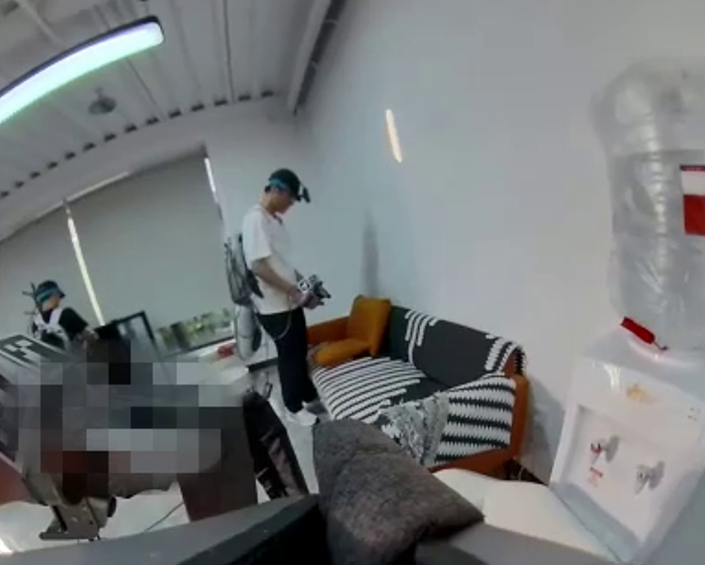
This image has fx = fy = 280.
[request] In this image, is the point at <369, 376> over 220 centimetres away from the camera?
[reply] nope
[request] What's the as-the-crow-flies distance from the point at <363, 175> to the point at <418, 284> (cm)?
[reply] 84.9 centimetres
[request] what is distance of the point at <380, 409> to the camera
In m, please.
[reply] 1.077 metres
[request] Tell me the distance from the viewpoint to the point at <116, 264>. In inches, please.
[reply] 95.5 inches
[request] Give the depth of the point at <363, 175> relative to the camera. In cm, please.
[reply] 186.8 centimetres
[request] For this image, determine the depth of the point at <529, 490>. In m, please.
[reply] 0.449 metres
